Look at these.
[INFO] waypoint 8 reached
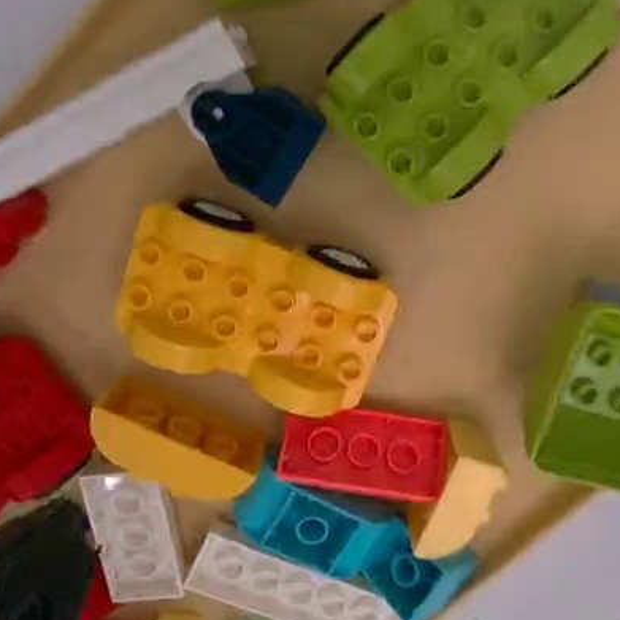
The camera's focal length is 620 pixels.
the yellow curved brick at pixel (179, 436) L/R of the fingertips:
left
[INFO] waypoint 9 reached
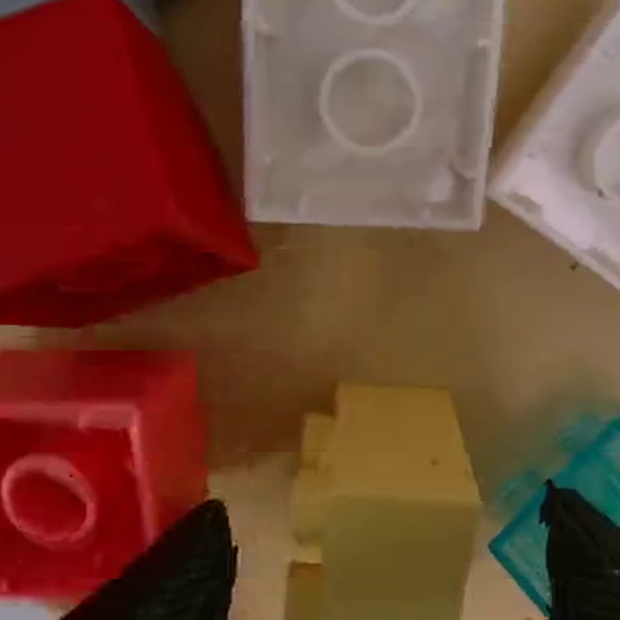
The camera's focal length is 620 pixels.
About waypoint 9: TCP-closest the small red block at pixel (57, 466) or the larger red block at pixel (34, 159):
the small red block
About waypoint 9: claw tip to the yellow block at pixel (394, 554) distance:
0.020m
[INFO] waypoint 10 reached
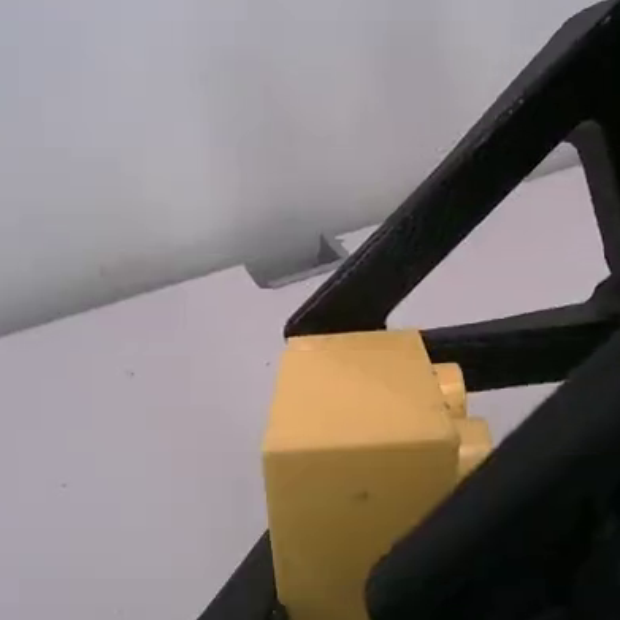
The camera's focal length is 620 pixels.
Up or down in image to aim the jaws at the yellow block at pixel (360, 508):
up
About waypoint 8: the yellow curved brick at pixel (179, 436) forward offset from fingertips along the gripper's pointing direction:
0.118m
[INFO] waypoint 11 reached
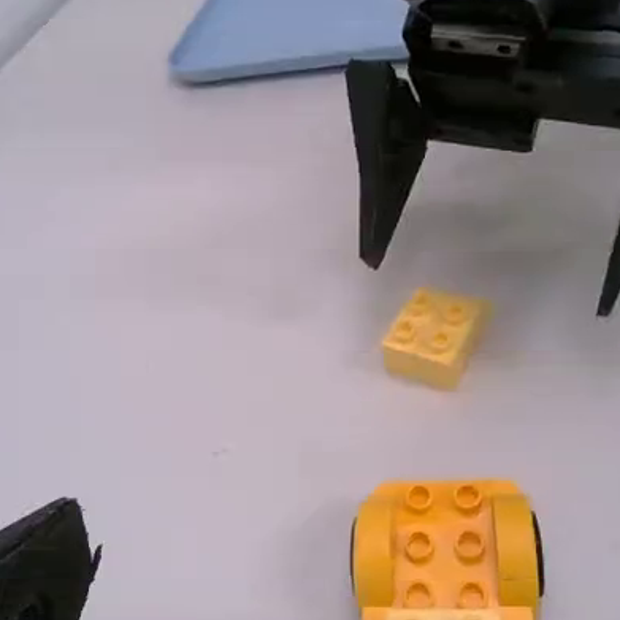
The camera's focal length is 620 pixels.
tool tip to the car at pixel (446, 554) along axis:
0.069m
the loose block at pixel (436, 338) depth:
0.258m
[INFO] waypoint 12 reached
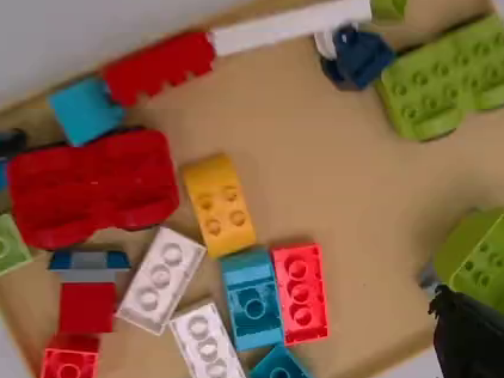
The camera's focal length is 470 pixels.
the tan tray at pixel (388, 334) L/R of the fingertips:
right
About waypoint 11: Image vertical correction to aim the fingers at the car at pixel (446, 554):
down
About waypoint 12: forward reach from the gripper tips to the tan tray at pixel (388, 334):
0.169m
